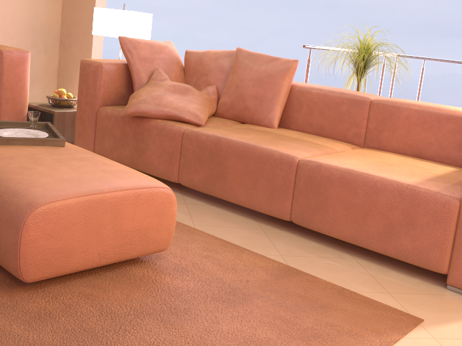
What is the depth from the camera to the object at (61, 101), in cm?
433.7
